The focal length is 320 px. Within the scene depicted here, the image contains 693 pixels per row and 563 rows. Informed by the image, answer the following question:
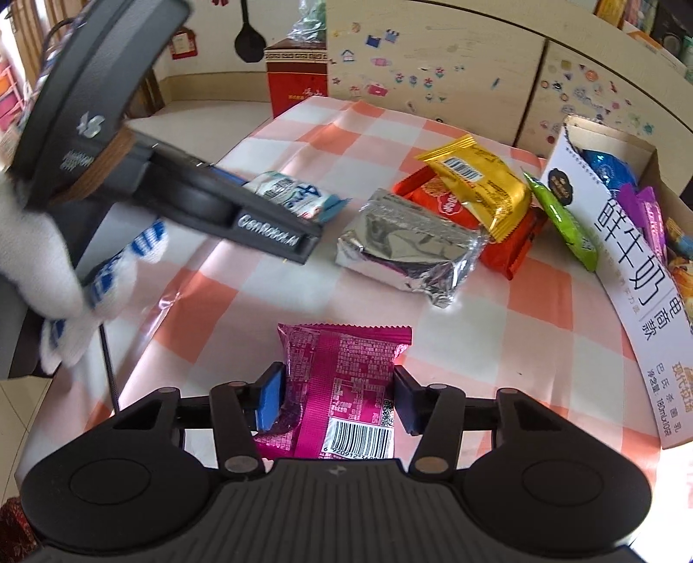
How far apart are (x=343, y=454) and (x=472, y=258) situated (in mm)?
130

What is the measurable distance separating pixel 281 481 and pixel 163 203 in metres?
0.090

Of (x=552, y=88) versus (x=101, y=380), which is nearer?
(x=101, y=380)

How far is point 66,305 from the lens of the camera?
3.67 inches

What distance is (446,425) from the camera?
7.1 centimetres

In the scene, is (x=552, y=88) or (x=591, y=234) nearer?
(x=591, y=234)

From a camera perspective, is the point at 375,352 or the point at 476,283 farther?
the point at 476,283

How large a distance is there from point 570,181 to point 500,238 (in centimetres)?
12.0

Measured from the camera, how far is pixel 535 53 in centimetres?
22.5

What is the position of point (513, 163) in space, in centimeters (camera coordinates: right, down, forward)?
(19.8, -15.0, 30.0)

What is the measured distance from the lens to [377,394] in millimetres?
123

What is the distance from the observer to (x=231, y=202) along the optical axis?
0.346 ft

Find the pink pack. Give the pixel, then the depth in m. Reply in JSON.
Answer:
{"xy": [342, 373], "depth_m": 0.125}

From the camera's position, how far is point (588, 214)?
0.667 feet

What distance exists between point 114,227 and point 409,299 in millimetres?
166

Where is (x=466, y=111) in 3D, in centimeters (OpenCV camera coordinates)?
(16.0, -23.0, 32.9)

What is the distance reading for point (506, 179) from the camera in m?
0.196

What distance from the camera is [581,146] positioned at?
8.67 inches
